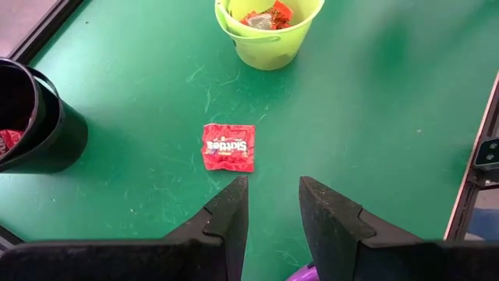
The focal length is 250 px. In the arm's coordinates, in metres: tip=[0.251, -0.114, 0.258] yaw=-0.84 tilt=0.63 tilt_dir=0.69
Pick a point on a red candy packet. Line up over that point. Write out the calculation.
Red candy packet: at (228, 151)
Where the gripper would land: (255, 207)
Error right in the image ≈ -0.041 m
Error up in the image ≈ 0.081 m
Image right, in the arm's axes = (cos(yaw), sin(yaw)) = (cos(-0.84), sin(-0.84)) = (0.667, -0.745)
Image up, in the arm's axes = (-sin(yaw), cos(yaw)) = (0.745, 0.667)
Move = error right × image right + error up × image up = -0.041 × (0.667, -0.745) + 0.081 × (0.745, 0.667) = (0.033, 0.085) m
Target = tip + move = (0.251, -0.114) + (0.033, 0.085) = (0.284, -0.029) m
Length of the move = √(0.033² + 0.085²) = 0.091 m
Lined up to begin with (within 0.02 m)? 0.091 ≥ 0.02, so no
